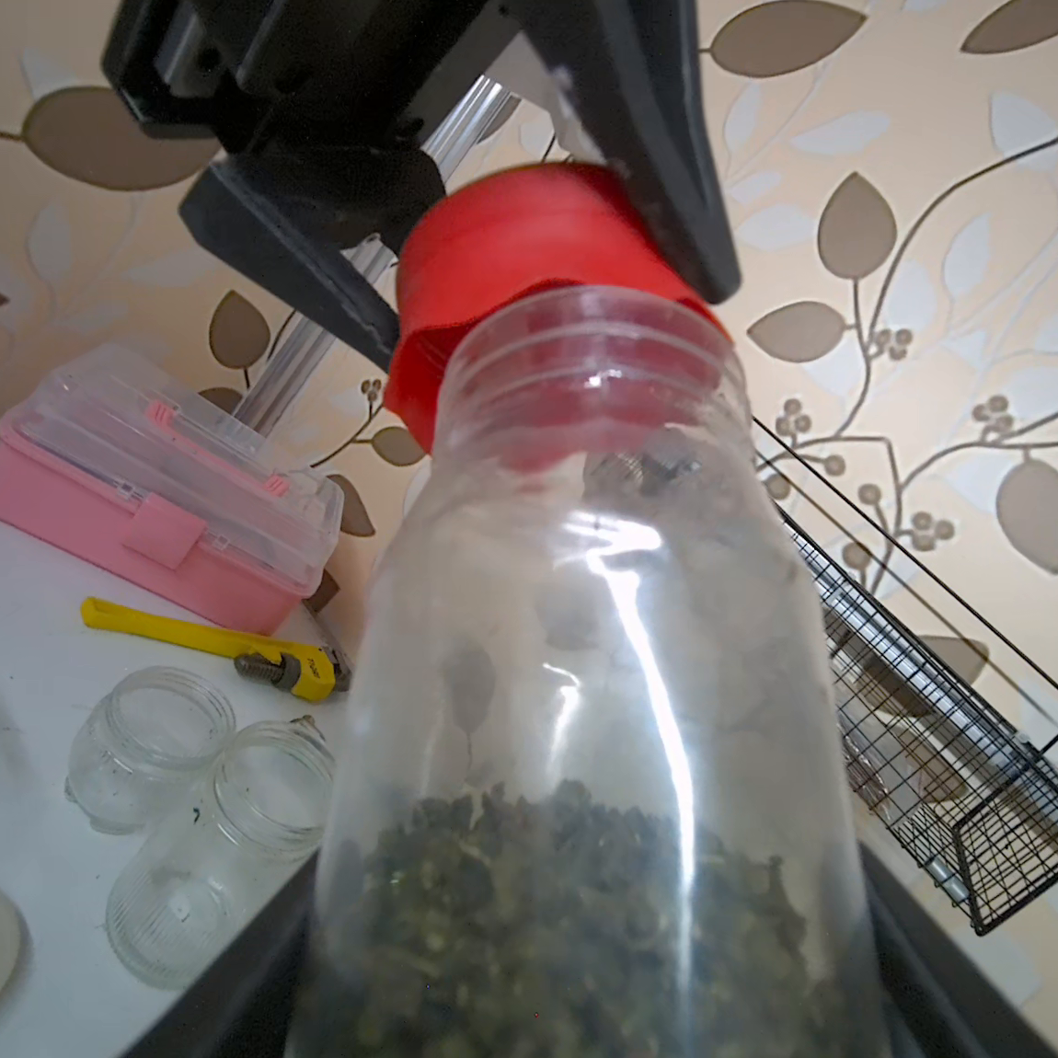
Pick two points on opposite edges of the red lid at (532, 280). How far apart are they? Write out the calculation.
Physical size: about 5.5 cm
Edges: (400, 339), (645, 230)
Size in pixels = sqrt((645 - 400)^2 + (339 - 230)^2) = 268 px
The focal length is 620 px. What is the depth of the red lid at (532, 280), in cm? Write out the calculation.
Depth = focal length * physical size / size in pixels = 620 * 5.5 / 268 = 12.7 cm
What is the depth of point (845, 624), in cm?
53.5
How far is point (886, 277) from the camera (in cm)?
59.3
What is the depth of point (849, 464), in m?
0.58
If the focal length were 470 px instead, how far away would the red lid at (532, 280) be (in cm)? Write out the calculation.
Depth = focal length * physical size / size in pixels = 470 * 5.5 / 268 = 9.6 cm
